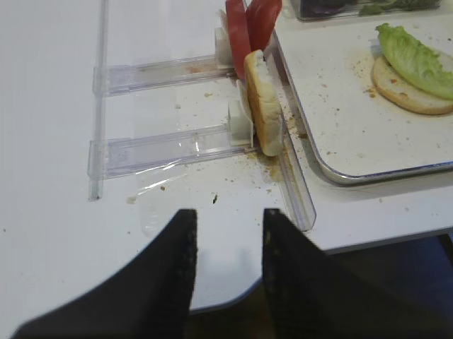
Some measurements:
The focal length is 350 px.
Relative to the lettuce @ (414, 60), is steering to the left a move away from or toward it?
Away from
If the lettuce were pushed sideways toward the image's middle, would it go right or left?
Left
